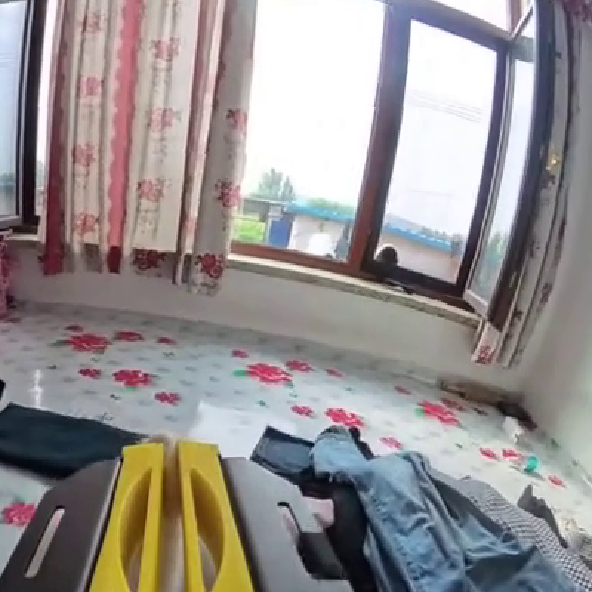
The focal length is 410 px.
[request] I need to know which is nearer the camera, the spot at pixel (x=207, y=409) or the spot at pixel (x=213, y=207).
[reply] spot at pixel (x=207, y=409)
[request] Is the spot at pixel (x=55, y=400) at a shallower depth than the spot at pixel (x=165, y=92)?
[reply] yes
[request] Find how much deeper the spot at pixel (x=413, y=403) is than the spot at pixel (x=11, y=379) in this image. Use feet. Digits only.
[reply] 2.1
